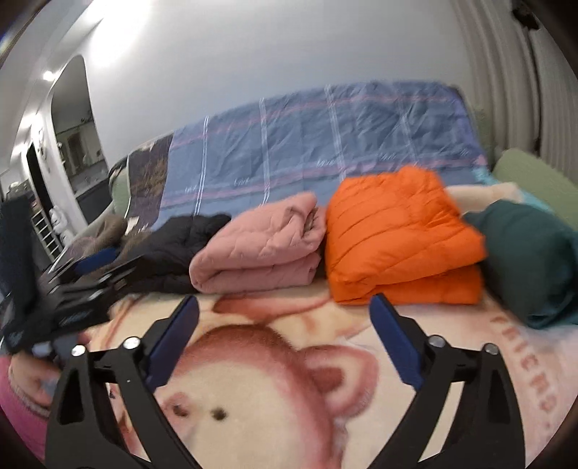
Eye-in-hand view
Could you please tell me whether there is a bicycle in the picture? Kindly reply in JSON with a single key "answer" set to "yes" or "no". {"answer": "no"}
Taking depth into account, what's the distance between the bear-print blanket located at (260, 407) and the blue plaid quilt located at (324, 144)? Somewhere around 35 inches.
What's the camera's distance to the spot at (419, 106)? Around 29 inches.
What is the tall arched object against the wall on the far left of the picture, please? An arched mirror
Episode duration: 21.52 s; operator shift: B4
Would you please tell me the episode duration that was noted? The noted episode duration is 21.52 s.
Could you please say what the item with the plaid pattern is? The item with the plaid pattern is a quilt.
